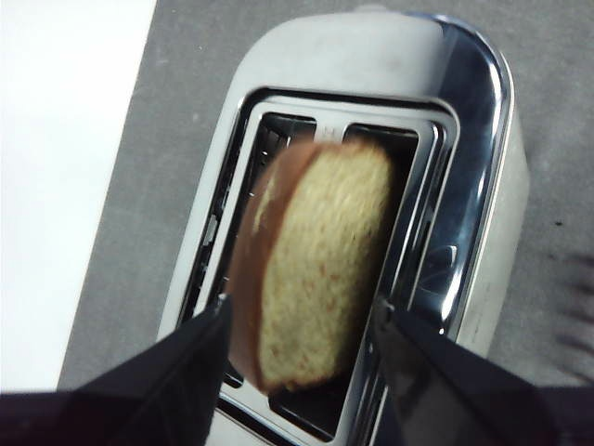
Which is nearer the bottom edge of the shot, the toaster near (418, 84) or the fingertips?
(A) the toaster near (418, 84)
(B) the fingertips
(B)
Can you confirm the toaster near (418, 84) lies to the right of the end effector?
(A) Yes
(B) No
(A)
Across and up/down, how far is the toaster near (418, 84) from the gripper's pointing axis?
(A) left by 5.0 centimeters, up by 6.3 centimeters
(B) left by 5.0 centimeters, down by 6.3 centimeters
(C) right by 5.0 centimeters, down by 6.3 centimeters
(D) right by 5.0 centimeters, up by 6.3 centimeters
(D)
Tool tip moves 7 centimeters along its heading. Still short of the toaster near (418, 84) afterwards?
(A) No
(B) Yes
(B)
